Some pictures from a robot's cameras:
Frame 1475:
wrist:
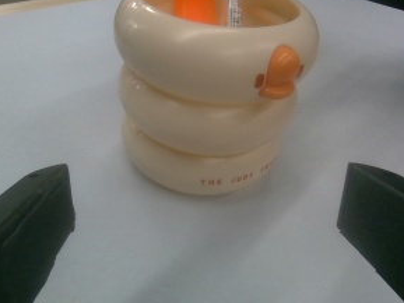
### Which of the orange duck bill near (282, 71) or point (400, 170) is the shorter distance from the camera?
orange duck bill near (282, 71)

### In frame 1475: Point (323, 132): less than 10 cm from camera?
no

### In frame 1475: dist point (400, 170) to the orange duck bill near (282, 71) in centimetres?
15.5

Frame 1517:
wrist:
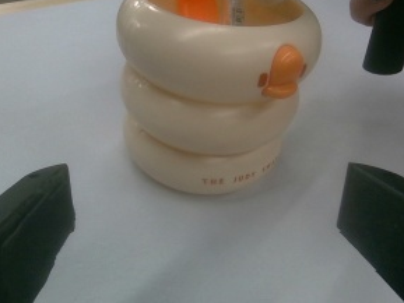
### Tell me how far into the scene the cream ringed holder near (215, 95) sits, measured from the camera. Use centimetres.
12.9

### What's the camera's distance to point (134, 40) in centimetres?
13.0

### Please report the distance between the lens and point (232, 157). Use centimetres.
15.8

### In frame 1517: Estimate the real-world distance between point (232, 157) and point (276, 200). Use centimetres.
5.2

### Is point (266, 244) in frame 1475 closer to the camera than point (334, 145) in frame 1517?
yes

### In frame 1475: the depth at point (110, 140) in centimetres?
21.1

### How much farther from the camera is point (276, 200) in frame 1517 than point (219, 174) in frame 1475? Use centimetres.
3.0

